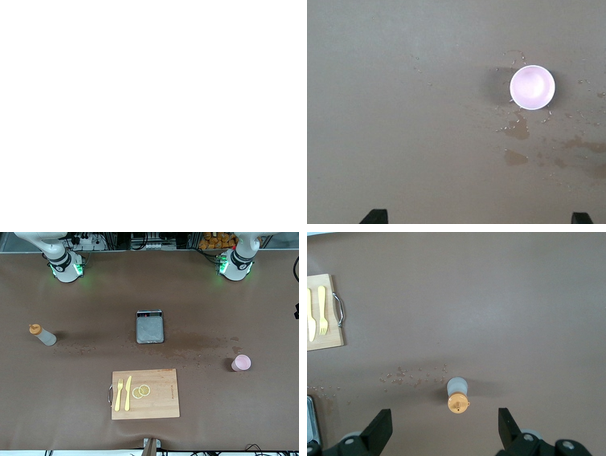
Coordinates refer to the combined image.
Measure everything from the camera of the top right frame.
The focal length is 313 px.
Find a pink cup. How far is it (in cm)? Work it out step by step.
Pixel: (532, 87)
Edges: (509, 87), (555, 87)
Size in pixels = 555 - 509 = 46 px
True size: about 8.0 cm
Distance from the camera = focal length * true size / size in pixels = 313 * 8.0 / 46 = 54.4 cm
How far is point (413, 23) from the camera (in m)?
0.602
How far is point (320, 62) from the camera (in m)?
0.617
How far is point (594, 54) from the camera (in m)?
0.602
